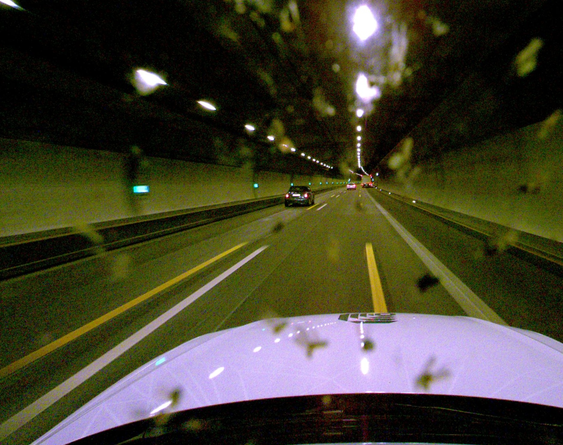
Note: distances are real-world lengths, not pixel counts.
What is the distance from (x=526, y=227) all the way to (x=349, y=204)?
1549cm

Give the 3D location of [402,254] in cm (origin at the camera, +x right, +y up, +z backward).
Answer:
(253, -67, -705)

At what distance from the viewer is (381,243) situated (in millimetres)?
8391

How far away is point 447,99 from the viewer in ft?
41.6

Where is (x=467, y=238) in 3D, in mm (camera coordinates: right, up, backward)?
(4895, -467, -8516)

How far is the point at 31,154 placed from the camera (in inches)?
533

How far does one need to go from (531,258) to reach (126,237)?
31.2 ft

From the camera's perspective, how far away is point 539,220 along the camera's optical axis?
7.90 metres

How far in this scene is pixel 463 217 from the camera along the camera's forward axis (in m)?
12.4

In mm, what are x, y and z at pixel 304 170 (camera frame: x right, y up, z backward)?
(4560, 9484, -65532)

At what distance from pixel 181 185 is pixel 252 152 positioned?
11775 millimetres

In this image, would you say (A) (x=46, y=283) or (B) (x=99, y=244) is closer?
(A) (x=46, y=283)

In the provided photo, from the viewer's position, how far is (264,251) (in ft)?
27.1

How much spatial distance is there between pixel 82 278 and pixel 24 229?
812 centimetres

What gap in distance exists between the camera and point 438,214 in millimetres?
14609

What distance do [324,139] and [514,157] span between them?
71.2ft

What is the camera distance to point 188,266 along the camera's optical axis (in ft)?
23.5

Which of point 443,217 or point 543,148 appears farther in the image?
point 443,217

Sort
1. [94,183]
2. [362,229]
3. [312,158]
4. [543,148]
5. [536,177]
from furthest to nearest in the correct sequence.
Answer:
1. [312,158]
2. [94,183]
3. [362,229]
4. [536,177]
5. [543,148]

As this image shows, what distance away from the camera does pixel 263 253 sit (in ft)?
26.2

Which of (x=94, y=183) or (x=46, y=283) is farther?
(x=94, y=183)

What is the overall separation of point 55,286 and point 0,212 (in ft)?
26.8

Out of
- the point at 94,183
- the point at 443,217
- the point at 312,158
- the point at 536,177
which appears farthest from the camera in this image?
the point at 312,158
